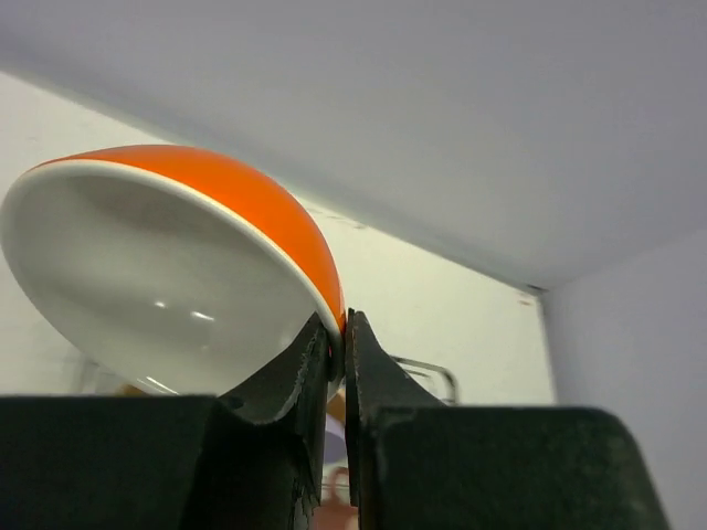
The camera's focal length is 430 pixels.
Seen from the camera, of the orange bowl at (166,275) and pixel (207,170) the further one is the orange bowl at (166,275).
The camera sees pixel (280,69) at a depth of 50.7cm.
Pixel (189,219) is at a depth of 16.5cm.
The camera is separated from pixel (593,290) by 88.7cm.
